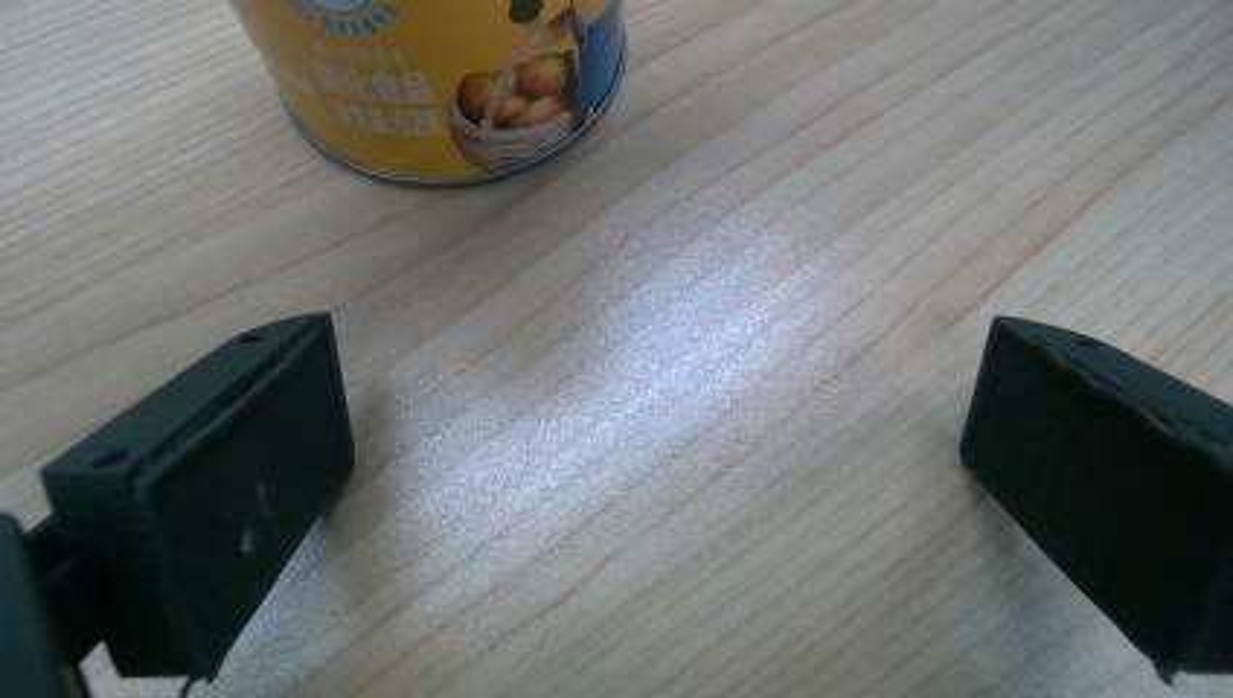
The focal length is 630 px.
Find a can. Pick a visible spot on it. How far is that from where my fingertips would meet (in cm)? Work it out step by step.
Where the fingertips would meet: at (672, 360), depth: about 11.2 cm
Can: at (440, 88), depth: about 9.6 cm
Ahead = object depth - fingertip depth = 9.6 - 11.2 = -1.6 cm
Right of the fingertips: about -3.7 cm
Down from the fingertips: about -4.2 cm
Straight-line distance = sqrt(ahead^2 + right^2 + down^2) = sqrt((-1.6)^2 + (-3.7)^2 + (-4.2)^2) = 5.8 cm
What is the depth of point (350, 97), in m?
0.098
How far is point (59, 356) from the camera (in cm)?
10.3
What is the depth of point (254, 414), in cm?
6.6
